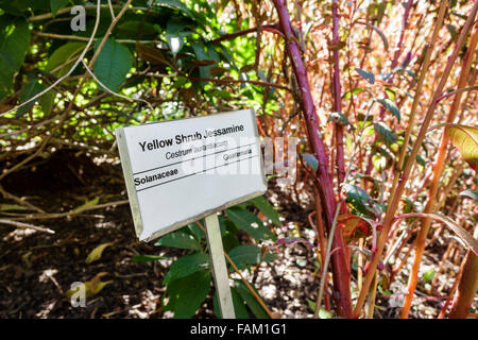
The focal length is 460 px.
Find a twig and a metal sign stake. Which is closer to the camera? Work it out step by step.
Twig: pixel (68, 213), depth ≈ 76.0 cm
Metal sign stake: pixel (219, 267), depth ≈ 51.5 cm
Comparison: 51.5 < 76.0
Closer to the camera: metal sign stake
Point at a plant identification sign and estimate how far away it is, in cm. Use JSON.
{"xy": [189, 169], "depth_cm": 49.9}
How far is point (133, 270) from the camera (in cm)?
97.9
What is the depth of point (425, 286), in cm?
96.3
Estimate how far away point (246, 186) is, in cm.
55.9
